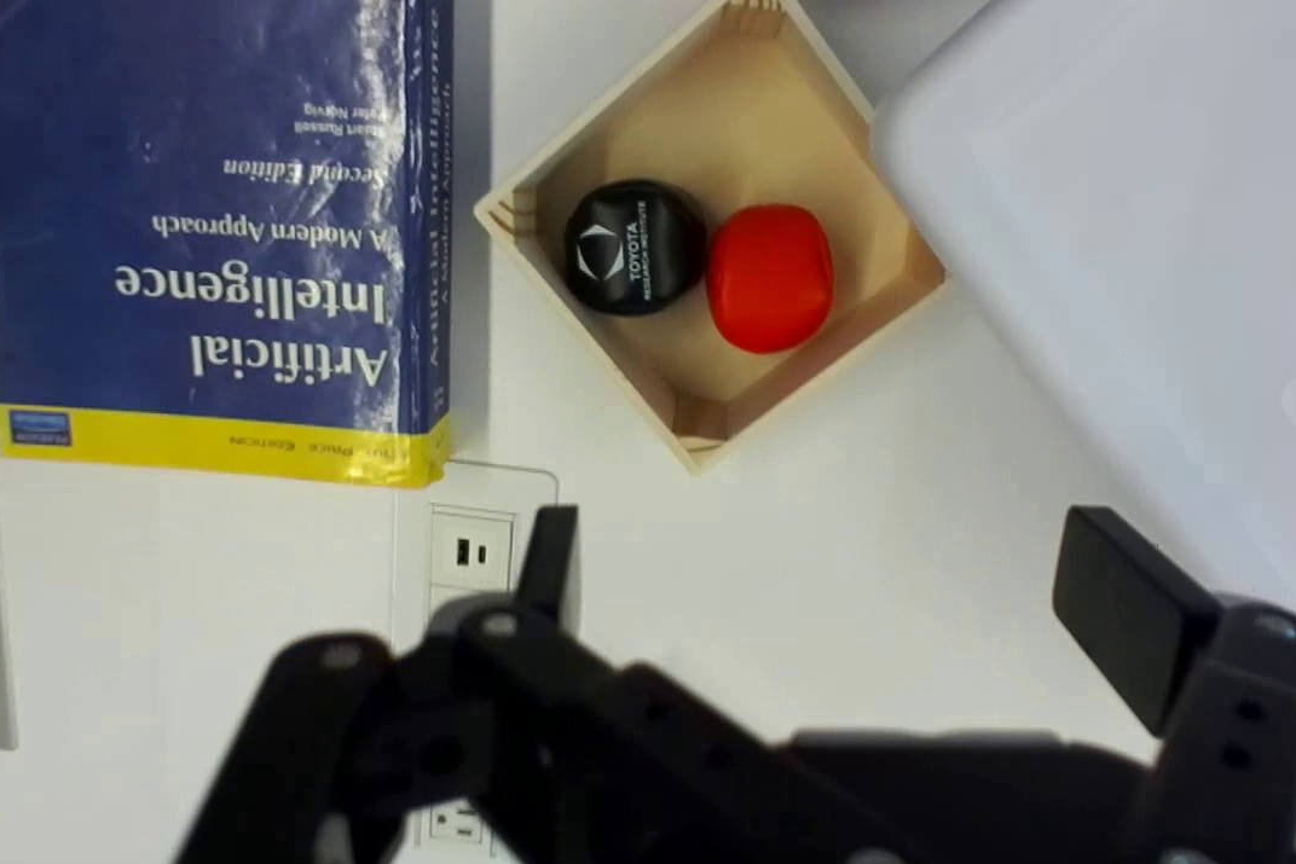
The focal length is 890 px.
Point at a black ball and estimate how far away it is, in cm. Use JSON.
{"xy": [632, 248], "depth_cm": 31.6}
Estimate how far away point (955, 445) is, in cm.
38.5
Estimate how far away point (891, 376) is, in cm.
37.9
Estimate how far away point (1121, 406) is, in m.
0.264
